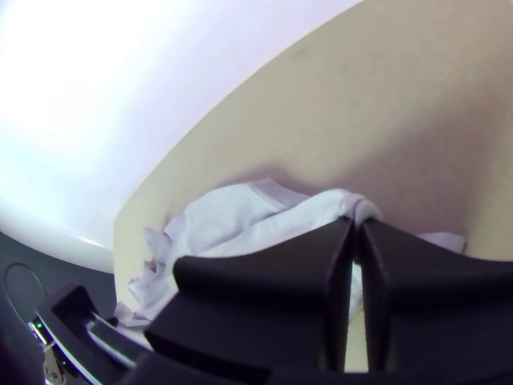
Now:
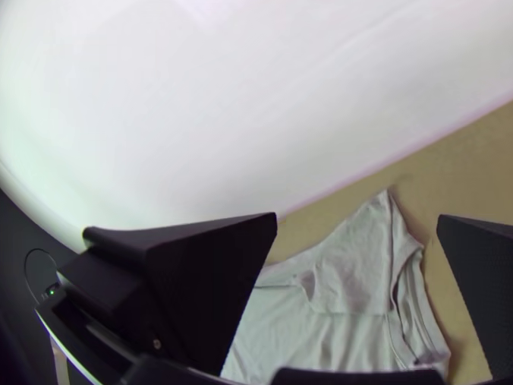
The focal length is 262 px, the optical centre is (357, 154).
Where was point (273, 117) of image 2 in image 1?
[167, 15]
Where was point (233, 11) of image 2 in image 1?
out of view
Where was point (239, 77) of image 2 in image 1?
out of view
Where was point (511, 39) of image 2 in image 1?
out of view
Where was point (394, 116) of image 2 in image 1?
out of view
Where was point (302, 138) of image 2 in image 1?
[195, 34]
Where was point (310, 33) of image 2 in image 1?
out of view
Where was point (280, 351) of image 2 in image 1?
hidden
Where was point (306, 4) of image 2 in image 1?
out of view
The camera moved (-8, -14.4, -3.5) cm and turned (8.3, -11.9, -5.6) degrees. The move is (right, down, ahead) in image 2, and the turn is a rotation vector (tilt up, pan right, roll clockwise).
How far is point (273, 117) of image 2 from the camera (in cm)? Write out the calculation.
Match in image 1: (167, 15)
Lens distortion: too large to triangulate
Estimated depth ≈ 42.1 cm
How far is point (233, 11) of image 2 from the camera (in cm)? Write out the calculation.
Match in image 1: out of view, so can't triangulate
Estimated depth ≈ 28.0 cm
